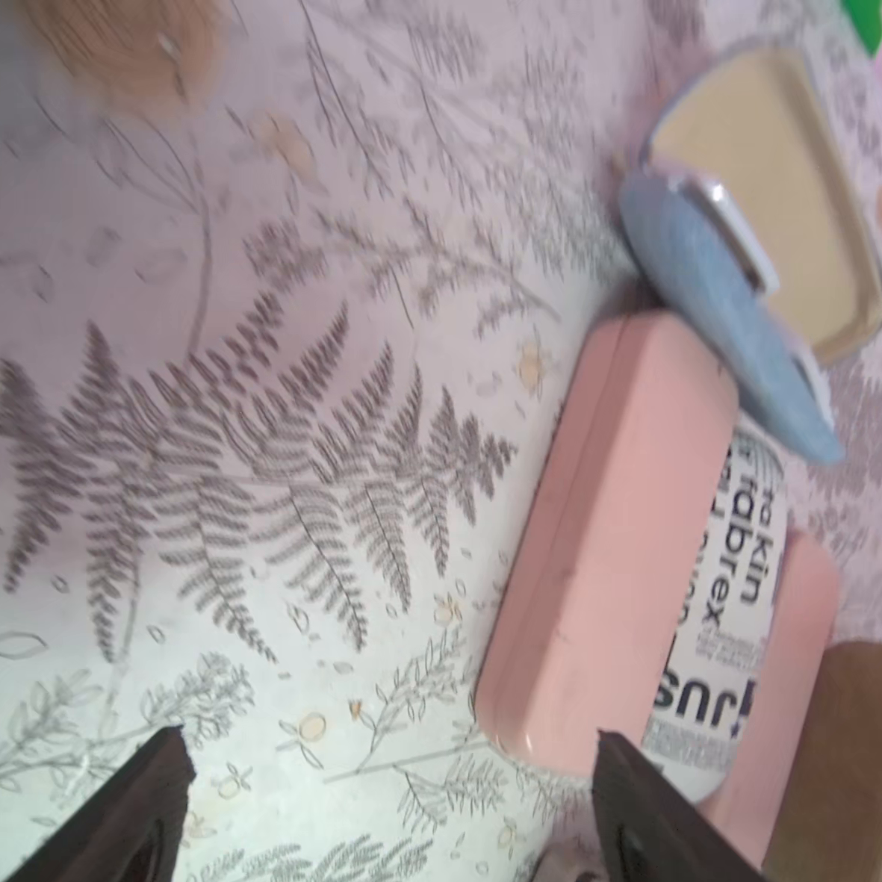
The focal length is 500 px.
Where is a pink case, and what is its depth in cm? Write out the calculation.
Location: (572, 670)
Edge pixels: (544, 766), (678, 318)
Size in the image = sqrt((678 - 544)^2 + (766 - 318)^2) = 468 px
Physical size ≈ 15.5 cm
Distance from the camera = focal length * physical size / size in the image = 500 * 15.5 / 468 = 16.6 cm
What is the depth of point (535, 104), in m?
0.18
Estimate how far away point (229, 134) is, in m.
0.13
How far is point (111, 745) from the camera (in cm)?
12.9
